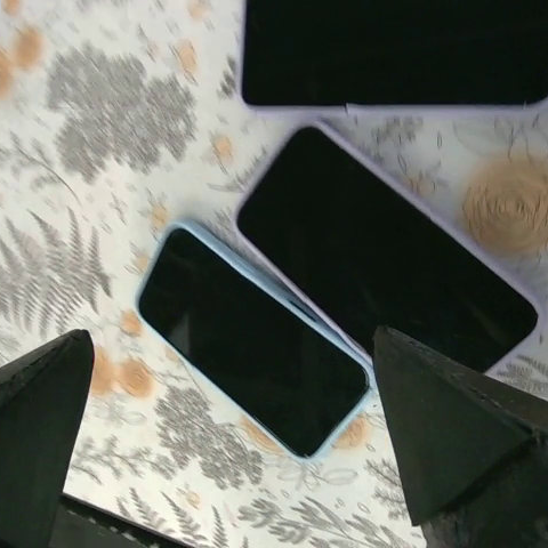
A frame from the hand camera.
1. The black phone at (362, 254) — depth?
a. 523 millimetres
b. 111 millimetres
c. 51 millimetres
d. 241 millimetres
d.
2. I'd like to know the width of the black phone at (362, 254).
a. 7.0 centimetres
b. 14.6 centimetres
a.
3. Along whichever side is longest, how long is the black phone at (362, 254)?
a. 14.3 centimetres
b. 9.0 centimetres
a.
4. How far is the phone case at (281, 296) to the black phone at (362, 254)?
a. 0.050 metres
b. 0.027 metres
a.
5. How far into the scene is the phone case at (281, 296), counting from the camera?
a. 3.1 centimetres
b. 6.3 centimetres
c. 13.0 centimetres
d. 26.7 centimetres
d.
